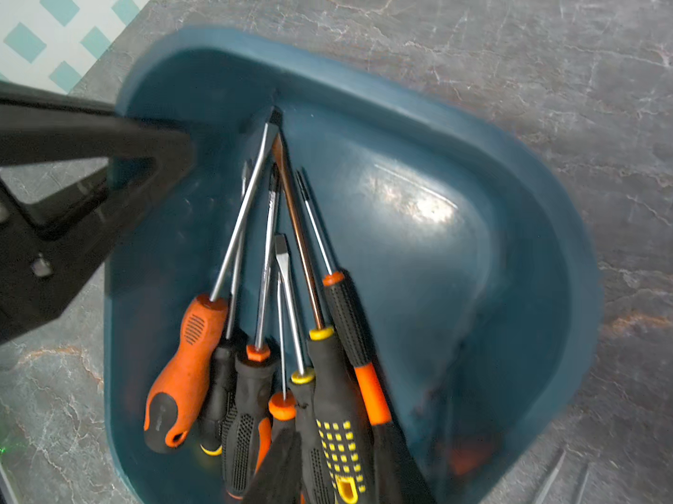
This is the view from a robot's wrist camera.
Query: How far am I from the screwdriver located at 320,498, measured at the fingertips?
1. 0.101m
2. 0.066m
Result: 1
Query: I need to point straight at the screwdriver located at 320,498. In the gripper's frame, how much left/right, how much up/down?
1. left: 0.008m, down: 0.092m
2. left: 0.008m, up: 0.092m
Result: 1
